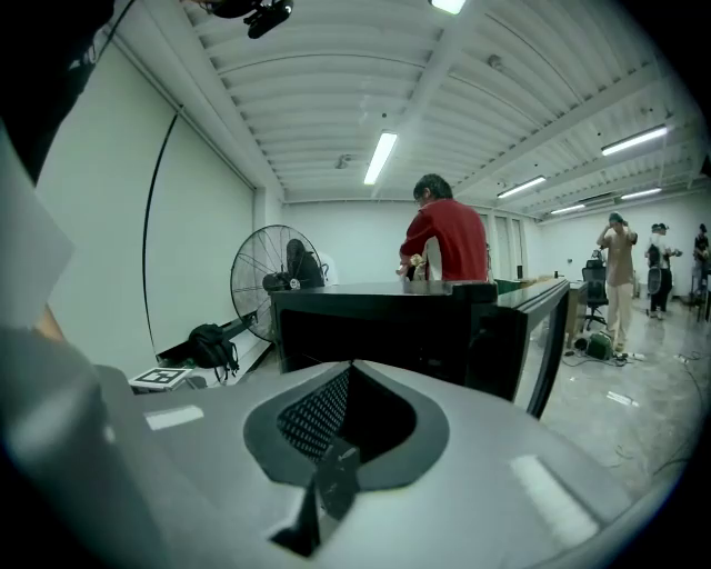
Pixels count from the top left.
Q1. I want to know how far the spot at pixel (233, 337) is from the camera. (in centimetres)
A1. 196.6

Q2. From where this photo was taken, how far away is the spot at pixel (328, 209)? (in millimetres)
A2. 3755

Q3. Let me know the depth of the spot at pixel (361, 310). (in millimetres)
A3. 248

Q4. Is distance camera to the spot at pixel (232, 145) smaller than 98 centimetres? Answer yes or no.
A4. No

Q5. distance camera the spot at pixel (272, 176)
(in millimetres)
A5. 2685

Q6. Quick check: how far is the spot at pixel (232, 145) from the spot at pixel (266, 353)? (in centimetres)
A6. 288.7

